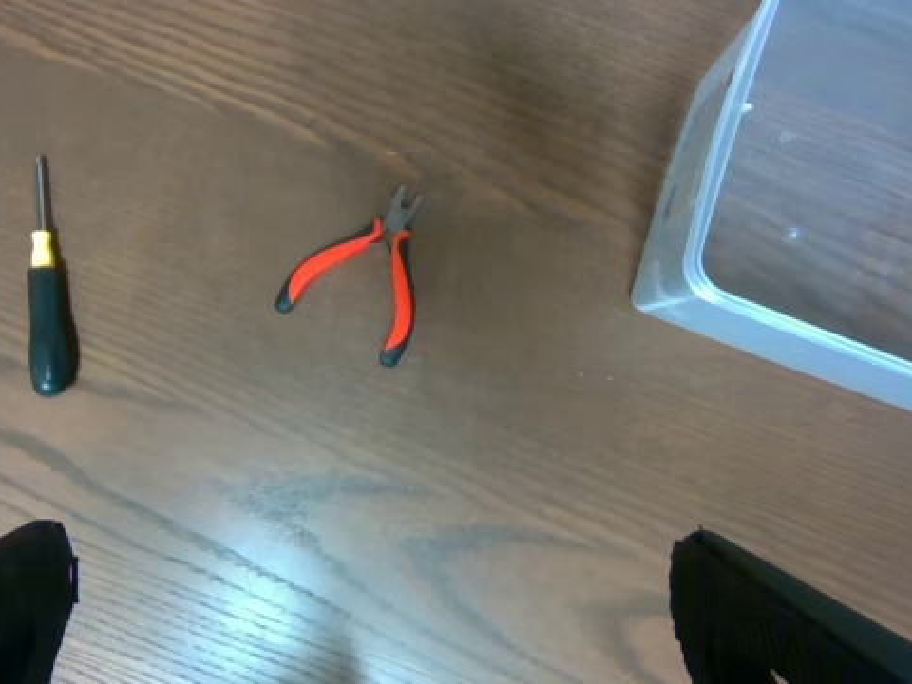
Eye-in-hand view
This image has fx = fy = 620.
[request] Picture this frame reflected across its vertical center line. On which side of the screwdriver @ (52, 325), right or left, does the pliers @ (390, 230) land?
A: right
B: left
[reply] B
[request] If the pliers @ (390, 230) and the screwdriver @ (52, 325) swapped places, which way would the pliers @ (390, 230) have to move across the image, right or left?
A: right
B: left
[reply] B
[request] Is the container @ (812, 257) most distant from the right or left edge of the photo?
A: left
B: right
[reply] A
